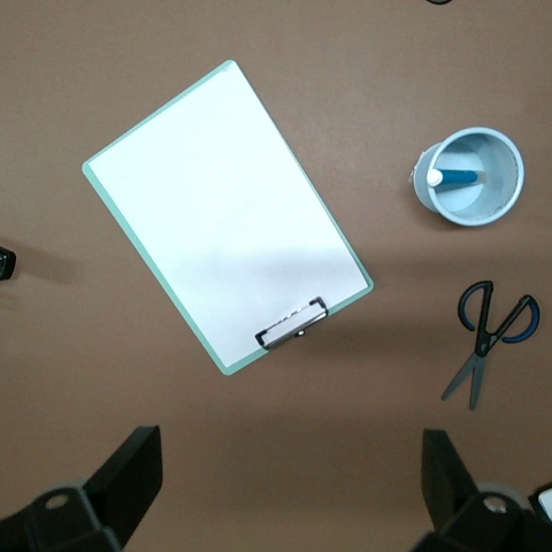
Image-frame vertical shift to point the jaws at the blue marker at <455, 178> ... up
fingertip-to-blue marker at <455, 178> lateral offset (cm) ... right: 15
